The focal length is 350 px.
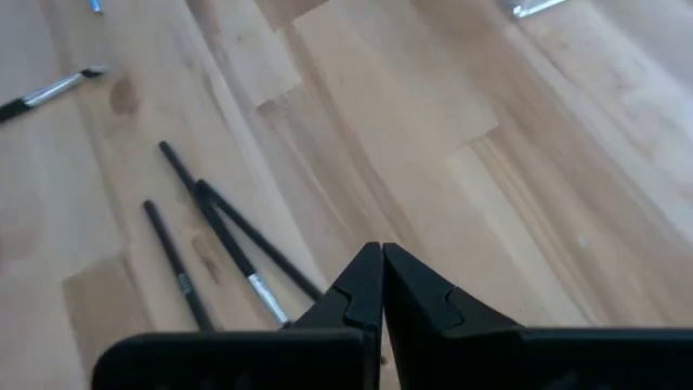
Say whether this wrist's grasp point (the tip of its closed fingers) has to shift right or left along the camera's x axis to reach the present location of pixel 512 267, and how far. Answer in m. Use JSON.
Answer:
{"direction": "right", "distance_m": 0.069}

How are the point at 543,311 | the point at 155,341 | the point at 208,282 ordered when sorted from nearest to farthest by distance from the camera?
the point at 155,341, the point at 543,311, the point at 208,282

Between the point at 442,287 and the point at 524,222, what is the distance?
126mm

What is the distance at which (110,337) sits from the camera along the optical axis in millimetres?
182

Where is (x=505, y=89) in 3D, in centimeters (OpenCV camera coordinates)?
(9.0, -6.2, 20.5)

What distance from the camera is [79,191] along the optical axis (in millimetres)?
212

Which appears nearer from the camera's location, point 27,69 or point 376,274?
point 376,274

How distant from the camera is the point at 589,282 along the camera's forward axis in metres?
0.167

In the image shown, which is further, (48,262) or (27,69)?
(27,69)

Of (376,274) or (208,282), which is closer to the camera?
(376,274)

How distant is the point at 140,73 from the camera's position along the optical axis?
23.7cm

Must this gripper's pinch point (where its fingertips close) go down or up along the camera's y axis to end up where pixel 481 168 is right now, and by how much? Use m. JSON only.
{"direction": "up", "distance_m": 0.033}

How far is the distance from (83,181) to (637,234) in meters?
0.310

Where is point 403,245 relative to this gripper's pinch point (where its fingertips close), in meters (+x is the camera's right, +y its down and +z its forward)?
(0.016, 0.007, 0.073)

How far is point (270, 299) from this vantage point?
17.9cm

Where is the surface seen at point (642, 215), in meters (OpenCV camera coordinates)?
(0.146, 0.010, 0.175)

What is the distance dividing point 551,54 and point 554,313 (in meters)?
0.149

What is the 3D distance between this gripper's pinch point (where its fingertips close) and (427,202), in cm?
8.6

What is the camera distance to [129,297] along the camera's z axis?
18.8cm

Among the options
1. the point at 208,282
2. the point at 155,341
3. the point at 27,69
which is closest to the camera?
the point at 155,341

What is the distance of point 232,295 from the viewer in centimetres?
18.3

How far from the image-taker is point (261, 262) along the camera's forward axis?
187mm

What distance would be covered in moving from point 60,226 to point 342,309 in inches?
8.73

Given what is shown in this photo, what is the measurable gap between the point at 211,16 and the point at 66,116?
0.386 ft

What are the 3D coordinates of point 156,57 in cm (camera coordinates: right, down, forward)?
(-13.4, -9.4, 23.9)

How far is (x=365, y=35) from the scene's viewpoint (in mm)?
227

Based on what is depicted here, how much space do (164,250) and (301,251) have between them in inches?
3.06
